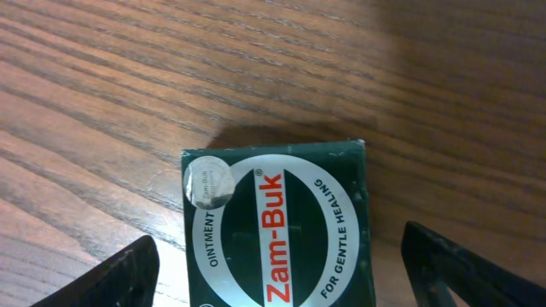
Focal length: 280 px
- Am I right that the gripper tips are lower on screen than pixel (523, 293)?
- No
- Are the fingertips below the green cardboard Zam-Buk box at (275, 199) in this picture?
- Yes
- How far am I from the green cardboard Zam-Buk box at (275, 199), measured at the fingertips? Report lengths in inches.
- Around 0.8 inches
